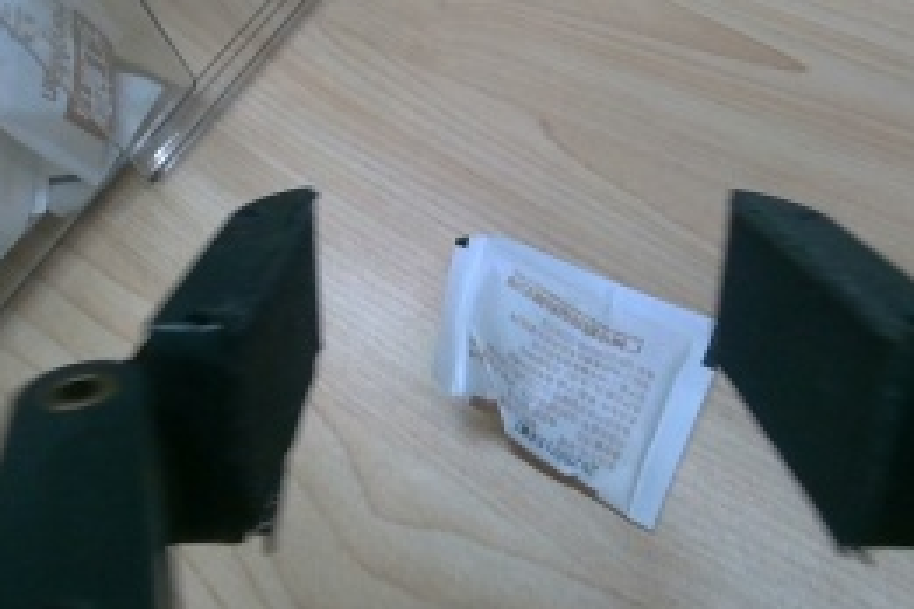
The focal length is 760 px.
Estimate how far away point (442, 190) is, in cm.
21.1
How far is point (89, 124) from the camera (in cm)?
20.6
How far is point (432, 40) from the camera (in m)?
0.238
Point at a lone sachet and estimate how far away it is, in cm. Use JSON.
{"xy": [572, 369], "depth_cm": 18.1}
